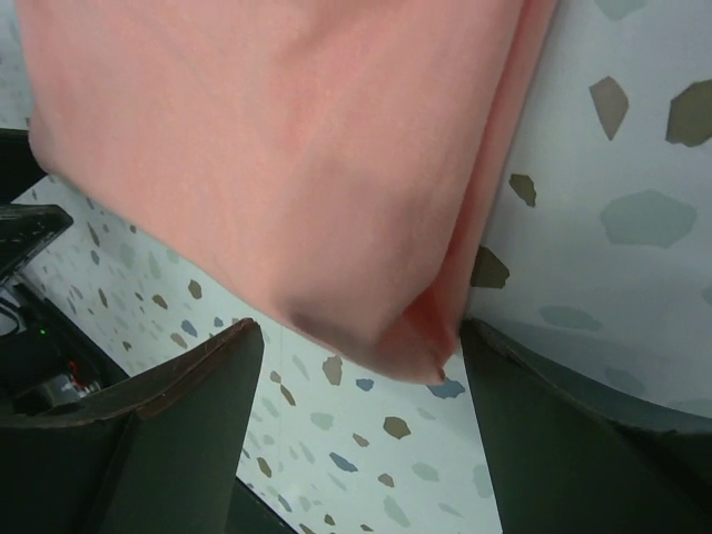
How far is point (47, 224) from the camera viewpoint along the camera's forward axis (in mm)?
224

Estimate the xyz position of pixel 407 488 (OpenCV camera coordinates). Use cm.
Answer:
(2.1, 10.5, 21.3)

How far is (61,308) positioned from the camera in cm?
47.1

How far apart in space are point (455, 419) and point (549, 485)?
94mm

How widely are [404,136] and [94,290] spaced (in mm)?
367

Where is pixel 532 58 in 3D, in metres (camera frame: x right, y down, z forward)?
(0.039, -0.051, 0.102)

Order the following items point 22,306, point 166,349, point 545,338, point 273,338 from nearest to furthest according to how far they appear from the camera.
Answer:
point 545,338 → point 273,338 → point 166,349 → point 22,306

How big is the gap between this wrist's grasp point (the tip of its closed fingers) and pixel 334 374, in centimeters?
7.0

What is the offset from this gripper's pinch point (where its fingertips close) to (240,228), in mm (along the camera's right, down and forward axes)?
(-48, -36, 26)

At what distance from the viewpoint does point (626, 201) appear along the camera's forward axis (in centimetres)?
10.6

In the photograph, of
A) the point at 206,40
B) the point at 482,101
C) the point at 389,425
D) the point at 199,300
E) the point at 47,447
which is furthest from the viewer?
the point at 199,300

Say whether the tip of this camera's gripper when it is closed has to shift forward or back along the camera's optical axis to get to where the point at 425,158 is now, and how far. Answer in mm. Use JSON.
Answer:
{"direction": "back", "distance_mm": 40}

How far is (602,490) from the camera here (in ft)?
0.209

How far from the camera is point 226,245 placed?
18.5 cm

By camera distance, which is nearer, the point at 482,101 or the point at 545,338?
the point at 482,101

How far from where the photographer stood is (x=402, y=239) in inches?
4.65

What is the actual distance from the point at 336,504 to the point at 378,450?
0.079 m

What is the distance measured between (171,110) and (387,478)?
0.199 meters

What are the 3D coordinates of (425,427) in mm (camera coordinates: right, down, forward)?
(26, 65, 186)

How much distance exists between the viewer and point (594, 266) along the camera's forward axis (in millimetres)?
117

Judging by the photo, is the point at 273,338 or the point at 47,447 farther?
the point at 273,338

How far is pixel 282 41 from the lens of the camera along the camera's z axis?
0.440 feet

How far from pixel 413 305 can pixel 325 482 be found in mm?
178

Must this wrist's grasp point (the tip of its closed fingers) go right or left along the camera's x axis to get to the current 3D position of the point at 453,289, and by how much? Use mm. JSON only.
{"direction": "right", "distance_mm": 29}

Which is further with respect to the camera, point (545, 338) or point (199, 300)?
point (199, 300)

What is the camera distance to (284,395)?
0.249 m

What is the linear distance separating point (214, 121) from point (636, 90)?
142 millimetres
